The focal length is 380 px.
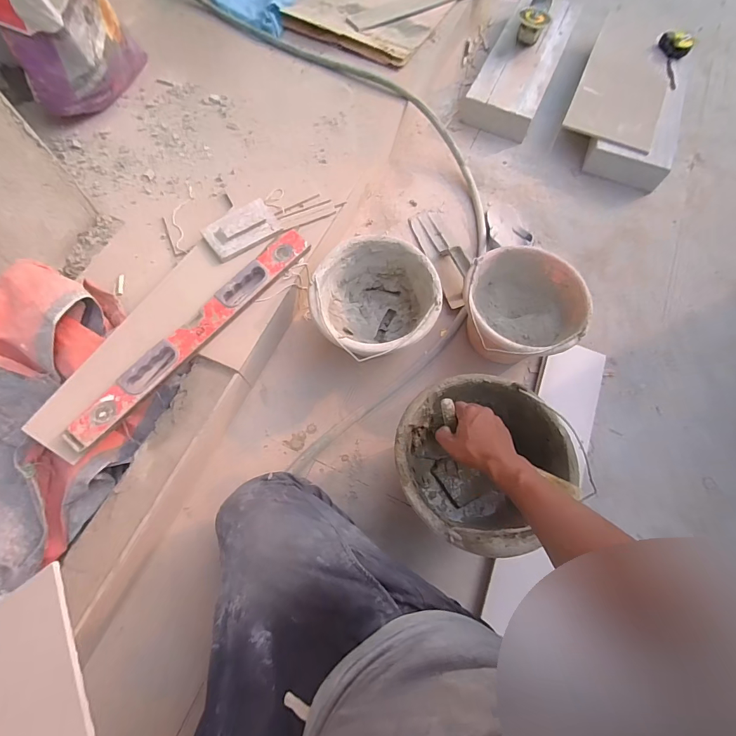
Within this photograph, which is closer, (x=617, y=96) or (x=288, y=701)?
(x=288, y=701)

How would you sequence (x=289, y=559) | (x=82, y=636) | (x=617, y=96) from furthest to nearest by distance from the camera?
(x=617, y=96), (x=82, y=636), (x=289, y=559)

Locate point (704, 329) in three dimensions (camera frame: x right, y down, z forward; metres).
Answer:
(0.797, -0.091, 0.902)

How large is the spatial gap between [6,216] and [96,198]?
0.713 ft

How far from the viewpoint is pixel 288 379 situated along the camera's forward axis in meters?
0.823

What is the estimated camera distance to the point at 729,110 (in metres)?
1.047

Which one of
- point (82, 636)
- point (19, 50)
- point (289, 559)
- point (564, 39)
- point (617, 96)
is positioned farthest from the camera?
point (564, 39)

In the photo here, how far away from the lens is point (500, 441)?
49.8 centimetres

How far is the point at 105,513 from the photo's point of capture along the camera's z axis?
2.188 ft

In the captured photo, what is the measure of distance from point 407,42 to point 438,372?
0.913 metres

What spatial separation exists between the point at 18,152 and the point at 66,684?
81.5cm

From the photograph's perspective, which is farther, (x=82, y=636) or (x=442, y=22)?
(x=442, y=22)

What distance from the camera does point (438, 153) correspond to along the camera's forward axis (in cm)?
104.3

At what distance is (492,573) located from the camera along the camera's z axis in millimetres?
667

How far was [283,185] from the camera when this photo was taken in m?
0.861

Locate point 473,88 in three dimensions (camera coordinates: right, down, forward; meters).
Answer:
(0.285, -0.754, 1.027)

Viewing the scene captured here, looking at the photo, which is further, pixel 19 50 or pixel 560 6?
pixel 560 6

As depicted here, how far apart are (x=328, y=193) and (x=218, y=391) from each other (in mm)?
502

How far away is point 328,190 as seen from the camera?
0.873 meters

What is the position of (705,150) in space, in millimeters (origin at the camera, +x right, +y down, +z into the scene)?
(910, -588, 1027)

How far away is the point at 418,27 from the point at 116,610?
1.529m

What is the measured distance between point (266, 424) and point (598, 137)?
42.10 inches

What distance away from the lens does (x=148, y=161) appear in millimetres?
914
